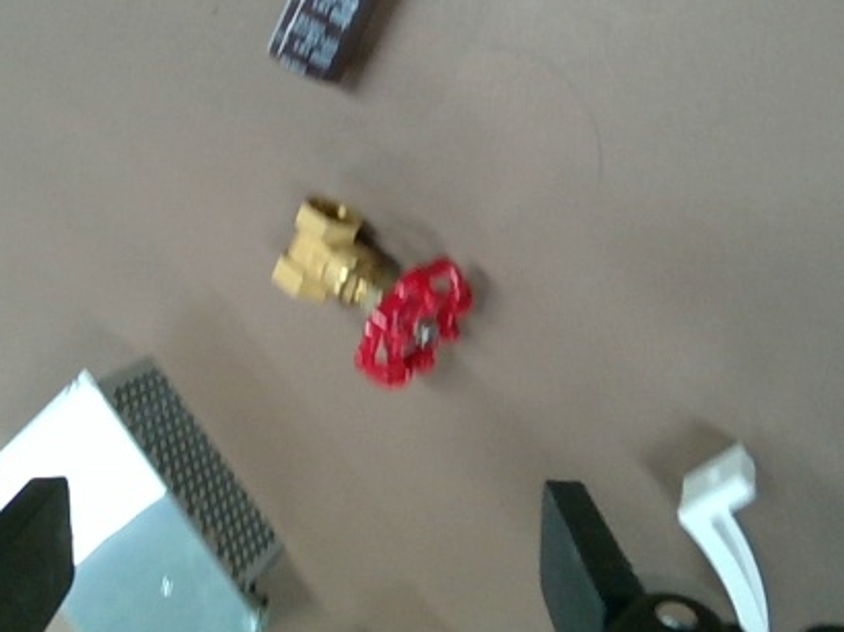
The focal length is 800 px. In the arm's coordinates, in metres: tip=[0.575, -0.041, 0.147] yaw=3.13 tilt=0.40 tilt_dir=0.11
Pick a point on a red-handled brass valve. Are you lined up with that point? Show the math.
Red-handled brass valve: pixel (381, 297)
Spot straight below the gripper: (484, 331)
Offset right in the image ≈ -0.029 m
Offset up in the image ≈ 0.018 m
Image right, in the arm's axes = (cos(yaw), sin(yaw)) = (cos(3.13), sin(3.13)) = (-1.000, 0.012)
Image up, in the arm's axes = (-sin(yaw), cos(yaw)) = (-0.012, -1.000)
Move = offset right · image right + offset up · image up = -0.029 · (-1.000, 0.012) + 0.018 · (-0.012, -1.000) = (0.029, -0.018) m
Goal = tip + move = (0.575, -0.041) + (0.029, -0.018) = (0.604, -0.059) m
Length of the move = √(0.029² + (-0.018)²) = 0.034 m
Lined up (within 0.02 m)? 0.034 ≥ 0.02, so no
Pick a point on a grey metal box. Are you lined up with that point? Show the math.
Grey metal box: pixel (155, 532)
Spot straight below the gripper: (484, 331)
Offset right in the image ≈ -0.132 m
Offset up in the image ≈ -0.090 m
Image right, in the arm's axes = (cos(yaw), sin(yaw)) = (cos(3.13), sin(3.13)) = (-1.000, 0.012)
Image up, in the arm's axes = (-sin(yaw), cos(yaw)) = (-0.012, -1.000)
Move = offset right · image right + offset up · image up = -0.132 · (-1.000, 0.012) + (-0.090) · (-0.012, -1.000) = (0.133, 0.088) m
Goal = tip + move = (0.575, -0.041) + (0.133, 0.088) = (0.708, 0.047) m
Length of the move = √(0.133² + 0.088²) = 0.159 m
Lined up (within 0.02 m)? 0.159 ≥ 0.02, so no
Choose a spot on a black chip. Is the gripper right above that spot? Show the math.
Black chip: pixel (326, 7)
Spot straight below the gripper: (484, 331)
Offset right in the image ≈ -0.049 m
Offset up in the image ≈ 0.120 m
Image right, in the arm's axes = (cos(yaw), sin(yaw)) = (cos(3.13), sin(3.13)) = (-1.000, 0.012)
Image up, in the arm's axes = (-sin(yaw), cos(yaw)) = (-0.012, -1.000)
Move = offset right · image right + offset up · image up = -0.049 · (-1.000, 0.012) + 0.120 · (-0.012, -1.000) = (0.048, -0.121) m
Goal = tip + move = (0.575, -0.041) + (0.048, -0.121) = (0.623, -0.162) m
Length of the move = √(0.048² + (-0.121)²) = 0.130 m
Lined up (within 0.02 m)? 0.130 ≥ 0.02, so no
